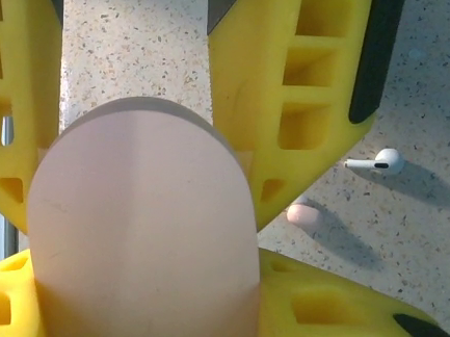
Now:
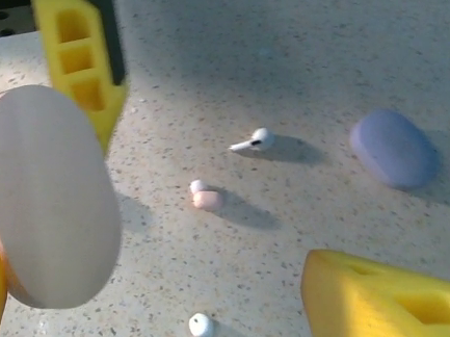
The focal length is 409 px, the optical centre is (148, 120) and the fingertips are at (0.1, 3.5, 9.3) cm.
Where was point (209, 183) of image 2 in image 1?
[309, 196]
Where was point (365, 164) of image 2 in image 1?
out of view
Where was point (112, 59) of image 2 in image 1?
[358, 80]
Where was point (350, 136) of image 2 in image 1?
out of view
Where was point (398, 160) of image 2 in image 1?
out of view
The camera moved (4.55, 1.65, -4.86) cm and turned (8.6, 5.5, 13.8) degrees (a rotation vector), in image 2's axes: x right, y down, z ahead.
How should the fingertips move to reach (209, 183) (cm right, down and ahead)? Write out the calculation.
Match in image 1: (309, 196)
Lens distortion: small
With the camera's turn undone = (309, 196) rotated by (-8.6, -5.5, -13.8) degrees = (290, 221)
Parallax in x = 290 - 209 = 81 px
Pixels from centre = 290 - 148 = 142 px
Depth = (focal length * move right - pixels from centre * move ahead) / parallax = (409 * 4.55 - 142 * (-4.86)) / 81 = (1860.95 - (-690.12)) / 81 = 2551.07 / 81 = 31.5 cm
Right of the camera = (x - centre x) * depth / focal length = (209 - 148) * 31.5 / 409 = 4.7 cm
Down from the camera = (y - centre y) * depth / focal length = (183 - 120) * 31.5 / 409 = 4.9 cm
From the fingertips = (right, down, depth) - fingertips = (4.7, 4.9, 31.5) - (0.1, 3.5, 9.3) = (4.6, 1.4, 22.2) cm
Between the fingers? no
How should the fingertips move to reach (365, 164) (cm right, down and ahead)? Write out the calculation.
Match in image 1: out of view, so can't triangulate
Estimated depth ~ 29.5 cm
Right of the camera ~ 15.9 cm
Down from the camera ~ 3.2 cm
From the fingertips = (right, down, depth) - fingertips = (15.9, 3.2, 29.5) - (0.1, 3.5, 9.3) = (15.8, -0.3, 20.2) cm
Between the fingers? no
